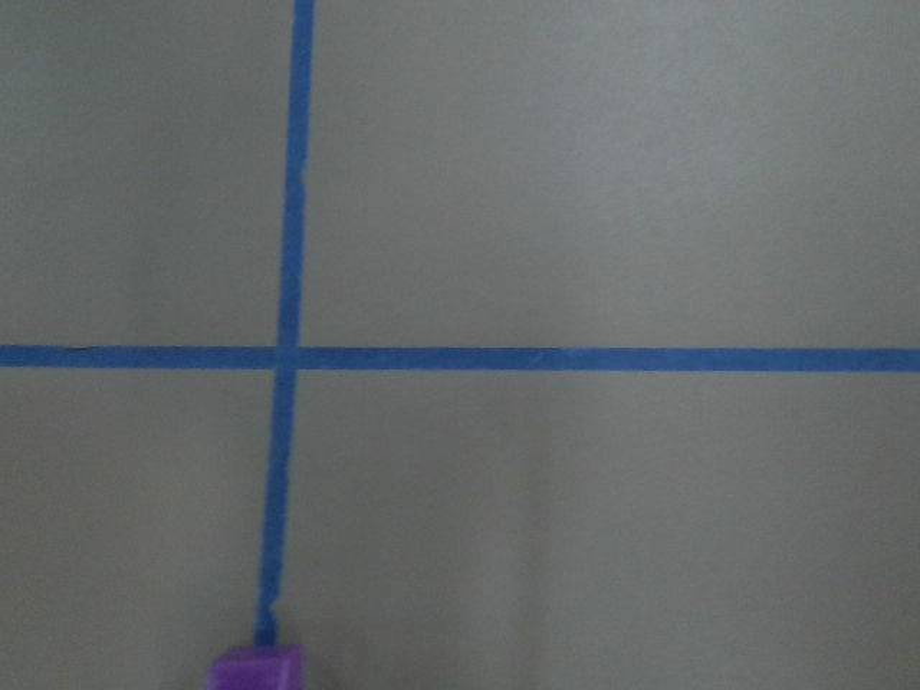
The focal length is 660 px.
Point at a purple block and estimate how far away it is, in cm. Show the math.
Pixel: (247, 667)
Endpoints: (212, 667), (301, 667)
Size in pixels = 301 - 212 = 89 px
Real size ~ 3.4 cm
Distance = focal length * real size / size in pixels = 660 * 3.4 / 89 = 25.2 cm
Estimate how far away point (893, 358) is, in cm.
27.9
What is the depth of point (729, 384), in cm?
28.1
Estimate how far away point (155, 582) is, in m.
0.278
